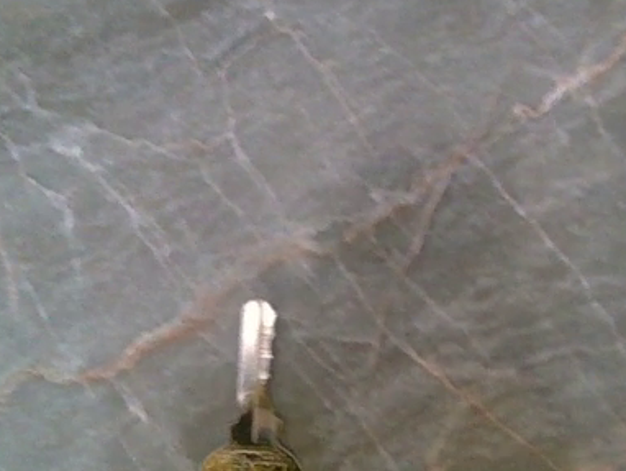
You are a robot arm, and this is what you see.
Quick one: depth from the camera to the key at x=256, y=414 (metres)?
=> About 0.092 metres
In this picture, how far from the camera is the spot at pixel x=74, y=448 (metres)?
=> About 0.098 metres
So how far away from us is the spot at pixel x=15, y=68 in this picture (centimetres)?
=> About 9.8 centimetres
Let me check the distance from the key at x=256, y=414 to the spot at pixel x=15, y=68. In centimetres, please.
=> About 6.3 centimetres
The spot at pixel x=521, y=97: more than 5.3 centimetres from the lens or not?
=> Yes
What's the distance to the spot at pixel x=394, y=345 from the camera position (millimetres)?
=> About 91 millimetres
